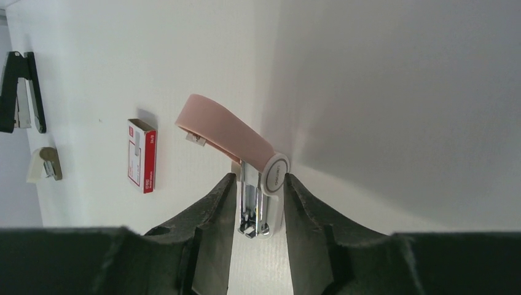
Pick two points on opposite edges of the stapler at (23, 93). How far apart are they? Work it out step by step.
Real size ~ 13.1 cm
Edges: (23, 56), (23, 128)
Size in pixels = 128 - 56 = 72 px
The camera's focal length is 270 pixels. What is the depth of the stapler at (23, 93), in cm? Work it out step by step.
Distance = focal length * real size / size in pixels = 270 * 13.1 / 72 = 49.1 cm
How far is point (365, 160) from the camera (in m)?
0.132
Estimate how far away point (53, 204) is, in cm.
57.3
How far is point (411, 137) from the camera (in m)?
0.117
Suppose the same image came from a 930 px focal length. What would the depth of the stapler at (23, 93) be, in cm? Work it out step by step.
Distance = focal length * real size / size in pixels = 930 * 13.1 / 72 = 169.2 cm
